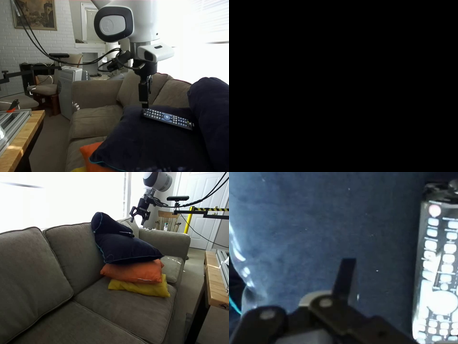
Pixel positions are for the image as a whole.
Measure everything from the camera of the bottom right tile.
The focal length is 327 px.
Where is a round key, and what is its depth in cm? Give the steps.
Pixel: (443, 302)
Opposite edges: (430, 299), (457, 306)
Apparent size = sqrt((457 - 430)^2 + (306 - 299)^2) = 28 px
Real size: about 2.3 cm
Distance from the camera = focal length * real size / apparent size = 327 * 2.3 / 28 = 26.9 cm
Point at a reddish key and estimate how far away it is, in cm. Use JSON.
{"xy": [434, 210], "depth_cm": 22.9}
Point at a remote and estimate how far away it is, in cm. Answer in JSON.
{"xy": [450, 264], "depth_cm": 24.8}
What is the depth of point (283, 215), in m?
0.265
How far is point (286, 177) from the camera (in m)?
0.253
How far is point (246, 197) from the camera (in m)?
0.268
